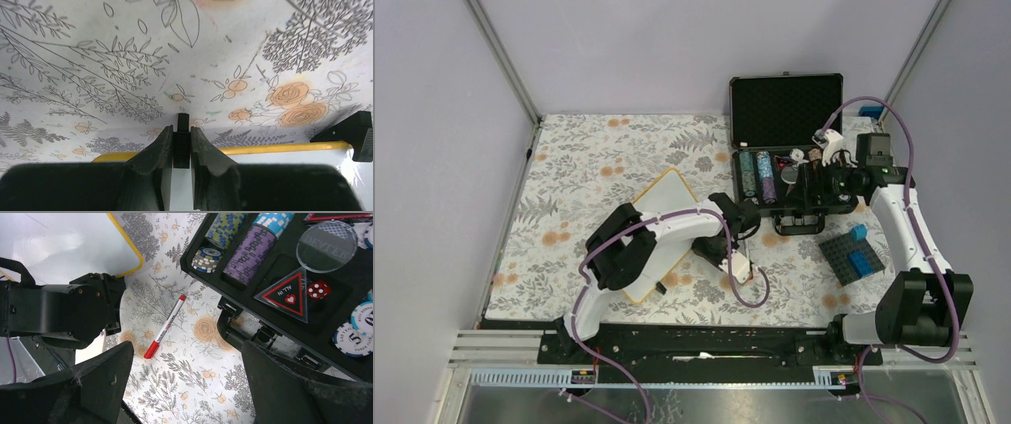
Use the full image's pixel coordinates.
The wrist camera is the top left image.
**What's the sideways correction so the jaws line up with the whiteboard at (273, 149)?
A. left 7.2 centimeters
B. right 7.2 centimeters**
B

